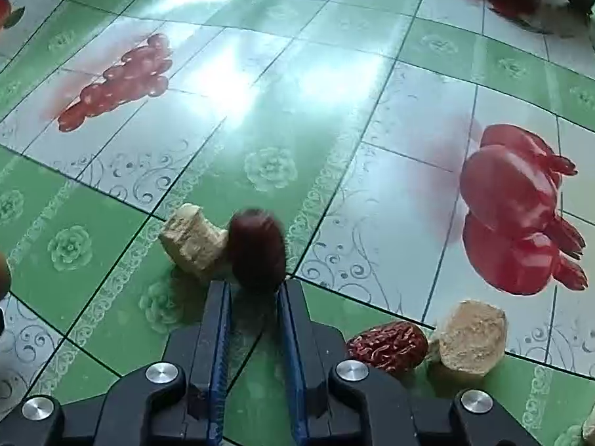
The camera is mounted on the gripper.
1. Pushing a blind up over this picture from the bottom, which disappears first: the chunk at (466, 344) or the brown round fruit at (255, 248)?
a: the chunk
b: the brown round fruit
a: the chunk
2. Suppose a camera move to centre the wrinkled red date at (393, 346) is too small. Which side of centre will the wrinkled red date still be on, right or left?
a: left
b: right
b: right
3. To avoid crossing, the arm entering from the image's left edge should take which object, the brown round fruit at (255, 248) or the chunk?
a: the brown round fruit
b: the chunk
a: the brown round fruit
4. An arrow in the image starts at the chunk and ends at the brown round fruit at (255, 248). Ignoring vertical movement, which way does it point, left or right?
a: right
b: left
b: left
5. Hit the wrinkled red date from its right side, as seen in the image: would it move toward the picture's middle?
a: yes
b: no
a: yes
